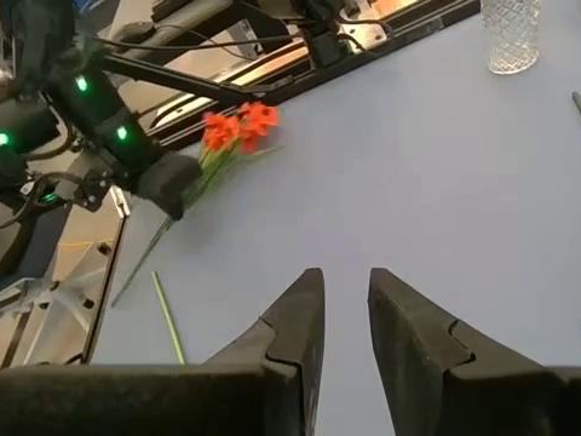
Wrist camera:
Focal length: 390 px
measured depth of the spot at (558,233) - 30.3 centimetres.
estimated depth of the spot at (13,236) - 139.3 centimetres.
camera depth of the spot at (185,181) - 41.3 centimetres.
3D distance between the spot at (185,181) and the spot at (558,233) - 34.7 centimetres.
